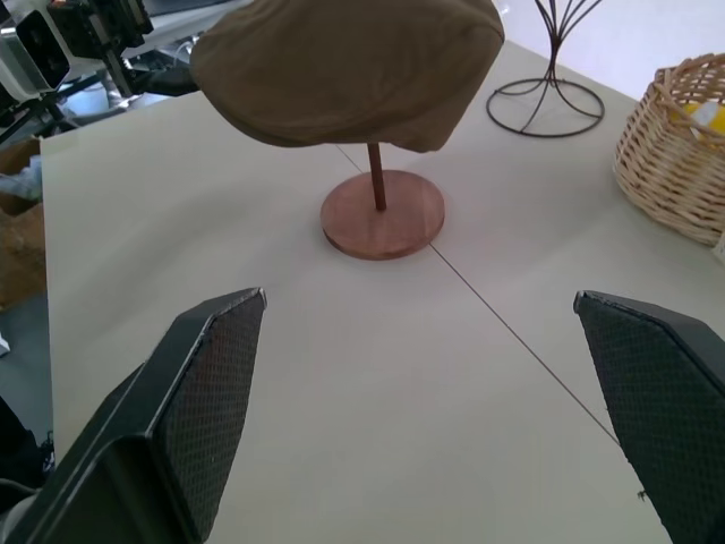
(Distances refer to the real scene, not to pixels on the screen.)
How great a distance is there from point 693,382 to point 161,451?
0.076 meters

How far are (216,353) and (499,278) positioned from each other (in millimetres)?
403

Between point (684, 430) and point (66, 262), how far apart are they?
594 millimetres

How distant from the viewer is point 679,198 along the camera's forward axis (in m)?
0.429

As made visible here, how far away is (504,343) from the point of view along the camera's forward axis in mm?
393

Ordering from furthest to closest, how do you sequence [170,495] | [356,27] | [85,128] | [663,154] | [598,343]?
[85,128] → [663,154] → [356,27] → [598,343] → [170,495]

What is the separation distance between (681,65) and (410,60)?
13.70 inches

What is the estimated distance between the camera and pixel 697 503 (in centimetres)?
6.5

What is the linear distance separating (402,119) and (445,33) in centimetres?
6.6

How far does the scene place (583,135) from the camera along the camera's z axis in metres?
0.587

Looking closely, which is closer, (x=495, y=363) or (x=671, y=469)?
(x=671, y=469)

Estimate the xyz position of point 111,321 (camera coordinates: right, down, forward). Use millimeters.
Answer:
(-249, 49, 450)

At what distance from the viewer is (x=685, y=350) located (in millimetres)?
68

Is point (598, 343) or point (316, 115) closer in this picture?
point (598, 343)

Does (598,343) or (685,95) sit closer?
(598,343)

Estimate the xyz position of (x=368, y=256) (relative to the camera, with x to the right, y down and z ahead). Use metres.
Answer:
(0.012, -0.017, 0.469)

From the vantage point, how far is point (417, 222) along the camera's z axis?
495mm

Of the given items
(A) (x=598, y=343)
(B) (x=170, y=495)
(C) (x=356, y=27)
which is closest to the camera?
(B) (x=170, y=495)

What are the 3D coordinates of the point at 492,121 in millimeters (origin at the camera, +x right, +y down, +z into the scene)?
(191, -213, 629)

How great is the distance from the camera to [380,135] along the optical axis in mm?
331

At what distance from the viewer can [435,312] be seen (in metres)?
0.423

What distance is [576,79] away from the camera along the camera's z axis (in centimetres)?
68.8

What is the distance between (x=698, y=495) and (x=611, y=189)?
1.721ft
